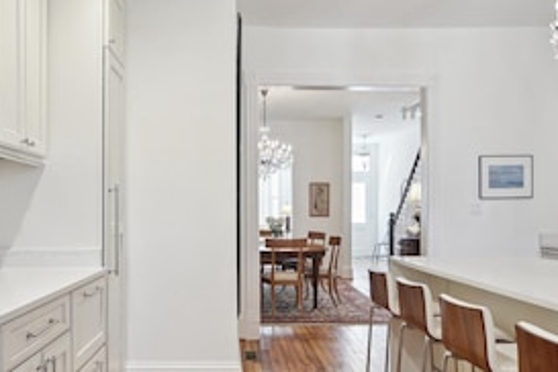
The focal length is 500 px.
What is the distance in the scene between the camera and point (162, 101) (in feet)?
10.5

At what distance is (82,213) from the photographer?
8.47ft

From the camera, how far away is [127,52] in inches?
126

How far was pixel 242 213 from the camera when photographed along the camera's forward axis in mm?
4733

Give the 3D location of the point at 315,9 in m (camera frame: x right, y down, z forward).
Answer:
(0.29, -1.50, 4.39)

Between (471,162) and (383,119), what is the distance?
15.5ft

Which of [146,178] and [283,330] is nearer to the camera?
[146,178]

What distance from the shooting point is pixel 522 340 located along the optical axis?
1622 mm

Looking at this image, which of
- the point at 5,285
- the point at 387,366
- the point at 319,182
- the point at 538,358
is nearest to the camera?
the point at 538,358

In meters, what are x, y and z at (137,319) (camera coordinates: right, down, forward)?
(-0.92, 0.86, 3.13)

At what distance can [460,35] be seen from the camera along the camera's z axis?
198 inches

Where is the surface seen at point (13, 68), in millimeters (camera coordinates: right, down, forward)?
(-1216, -532, 2209)

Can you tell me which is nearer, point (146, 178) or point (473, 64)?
point (146, 178)

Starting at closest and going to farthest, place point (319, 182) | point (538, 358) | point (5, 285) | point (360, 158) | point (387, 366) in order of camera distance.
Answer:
1. point (538, 358)
2. point (5, 285)
3. point (387, 366)
4. point (319, 182)
5. point (360, 158)

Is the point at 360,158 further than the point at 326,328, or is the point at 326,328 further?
the point at 360,158

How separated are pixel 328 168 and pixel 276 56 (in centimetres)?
516

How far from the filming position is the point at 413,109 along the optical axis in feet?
24.7

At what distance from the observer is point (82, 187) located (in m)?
2.60

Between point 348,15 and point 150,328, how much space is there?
3.15m

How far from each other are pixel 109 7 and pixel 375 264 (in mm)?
8960

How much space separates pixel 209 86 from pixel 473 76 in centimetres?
294

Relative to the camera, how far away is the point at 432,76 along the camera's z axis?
4980 millimetres

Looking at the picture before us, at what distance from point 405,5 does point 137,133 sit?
2.58m
